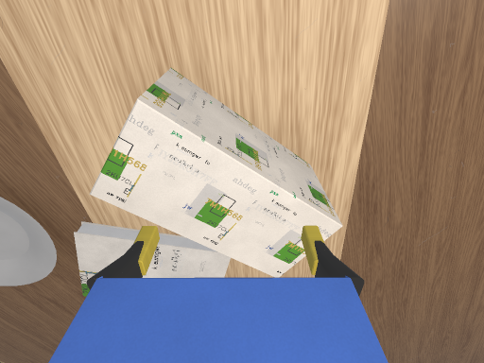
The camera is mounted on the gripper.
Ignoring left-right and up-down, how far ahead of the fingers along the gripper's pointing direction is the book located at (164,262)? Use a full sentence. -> Measured along the approach axis, the fingertips are short of the book located at (164,262) by 0.096 m.
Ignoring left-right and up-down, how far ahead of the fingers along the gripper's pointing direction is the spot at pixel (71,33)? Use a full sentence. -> Measured along the approach axis, the fingertips are short of the spot at pixel (71,33) by 0.102 m.
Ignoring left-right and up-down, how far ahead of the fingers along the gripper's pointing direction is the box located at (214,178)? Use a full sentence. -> Measured along the approach axis, the fingertips are short of the box located at (214,178) by 0.016 m.
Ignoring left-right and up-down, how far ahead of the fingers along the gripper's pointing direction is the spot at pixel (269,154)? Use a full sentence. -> Measured along the approach axis, the fingertips are short of the spot at pixel (269,154) by 0.064 m.
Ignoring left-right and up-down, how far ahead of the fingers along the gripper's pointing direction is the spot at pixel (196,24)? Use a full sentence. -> Measured along the approach axis, the fingertips are short of the spot at pixel (196,24) by 0.105 m.
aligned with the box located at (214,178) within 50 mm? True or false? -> True.
